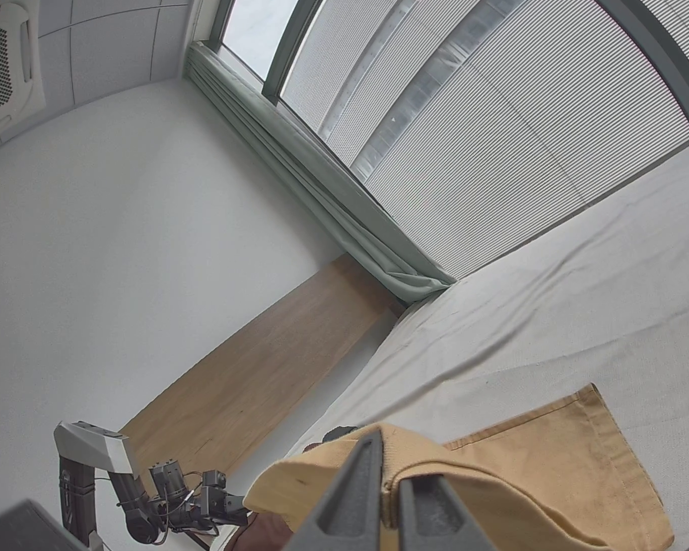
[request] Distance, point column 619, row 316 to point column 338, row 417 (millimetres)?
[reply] 811 millimetres
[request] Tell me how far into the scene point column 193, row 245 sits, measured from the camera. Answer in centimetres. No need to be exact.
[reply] 118 centimetres
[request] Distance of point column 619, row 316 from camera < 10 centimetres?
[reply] No
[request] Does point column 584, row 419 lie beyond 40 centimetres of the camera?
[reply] No
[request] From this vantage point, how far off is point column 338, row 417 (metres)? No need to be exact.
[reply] 0.80 metres
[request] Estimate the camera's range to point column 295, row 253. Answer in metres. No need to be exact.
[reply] 1.38 metres
